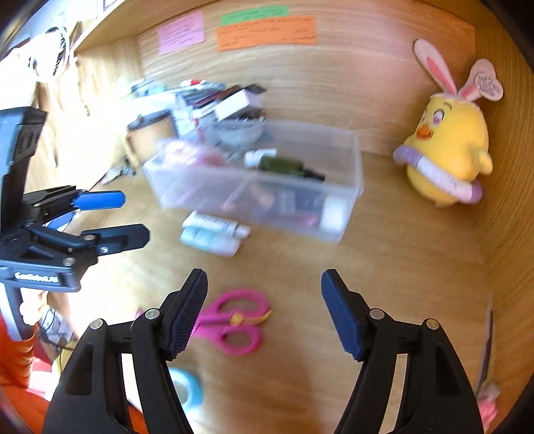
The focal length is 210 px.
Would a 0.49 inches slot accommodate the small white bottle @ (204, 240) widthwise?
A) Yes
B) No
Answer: B) No
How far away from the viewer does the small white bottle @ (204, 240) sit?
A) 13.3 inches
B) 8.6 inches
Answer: B) 8.6 inches
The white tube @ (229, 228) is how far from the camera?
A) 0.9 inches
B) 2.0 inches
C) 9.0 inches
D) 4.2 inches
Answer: C) 9.0 inches
